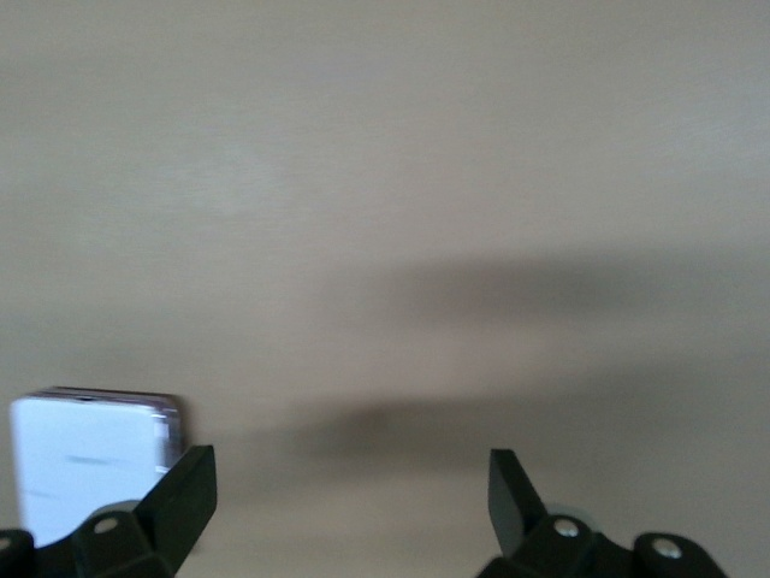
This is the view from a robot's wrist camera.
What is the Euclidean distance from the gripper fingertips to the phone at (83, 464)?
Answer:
5.7 inches
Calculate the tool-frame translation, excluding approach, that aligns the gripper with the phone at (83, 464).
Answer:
left: 5.2 inches; down: 1.1 inches
